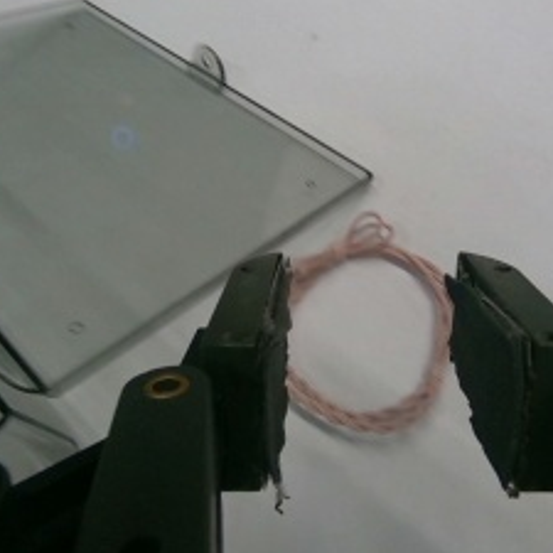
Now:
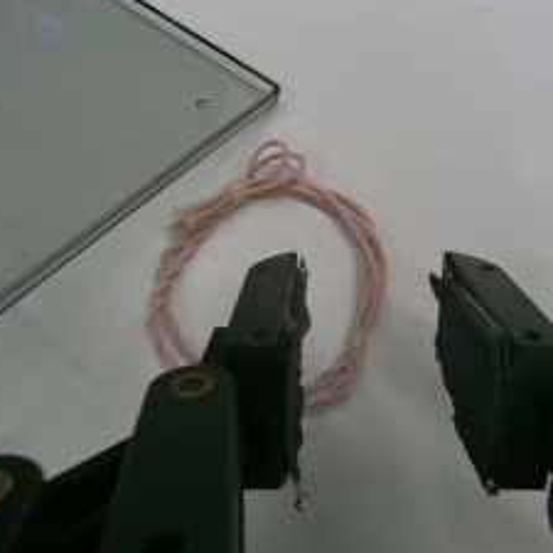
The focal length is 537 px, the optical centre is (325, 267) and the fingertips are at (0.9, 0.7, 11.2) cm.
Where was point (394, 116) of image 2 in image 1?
[465, 200]
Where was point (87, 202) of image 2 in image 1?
[215, 254]
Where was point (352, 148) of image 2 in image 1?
[431, 223]
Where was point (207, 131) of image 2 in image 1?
[313, 205]
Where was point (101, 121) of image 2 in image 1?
[228, 194]
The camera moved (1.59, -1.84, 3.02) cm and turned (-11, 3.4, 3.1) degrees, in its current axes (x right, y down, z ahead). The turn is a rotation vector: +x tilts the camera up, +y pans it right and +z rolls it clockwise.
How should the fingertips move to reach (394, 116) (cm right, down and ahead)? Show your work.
Same point in image 1: (465, 200)
Lens distortion: small
With the camera's turn undone = (465, 200) rotated by (11, -3.4, -3.1) degrees = (430, 86)
Parallax in x = 430 − 394 = 36 px
Pixels from centre = 430 − 325 = 105 px
Depth = (focal length × move right − pixels from centre × move ahead) ÷ parallax = (537 × 1.59 − 105 × 3.02) ÷ 36 = (853.83 − 317.1) ÷ 36 = 536.73 ÷ 36 = 14.9 cm
Right of the camera = (x − centre x) × depth ÷ focal length = (394 − 325) × 14.9 ÷ 537 = 1.9 cm
Down from the camera = (y − centre y) × depth ÷ focal length = (116 − 267) × 14.9 ÷ 537 = -4.2 cm
Offset = (right, down, depth) − fingertips = (1.9, -4.2, 14.9) − (0.9, 0.7, 11.2) = (1.0, -4.9, 3.7) cm
Between the fingers? no
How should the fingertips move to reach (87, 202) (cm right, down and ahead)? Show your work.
Same point in image 1: (215, 254)
Lens distortion: small
With the camera's turn undone = (215, 254) rotated by (11, -3.4, -3.1) degrees = (175, 155)
Parallax in x = 175 − 87 = 88 px
Pixels from centre = 175 − 325 = -150 px
Depth = (focal length × move right − pixels from centre × move ahead) ÷ parallax = (537 × 1.59 − (-150) × 3.02) ÷ 88 = (853.83 − (-453)) ÷ 88 = 1306.83 ÷ 88 = 14.9 cm
Right of the camera = (x − centre x) × depth ÷ focal length = (87 − 325) × 14.9 ÷ 537 = -6.6 cm
Down from the camera = (y − centre y) × depth ÷ focal length = (202 − 267) × 14.9 ÷ 537 = -1.8 cm
Offset = (right, down, depth) − fingertips = (-6.6, -1.8, 14.9) − (0.9, 0.7, 11.2) = (-7.5, -2.5, 3.7) cm
Between the fingers? no
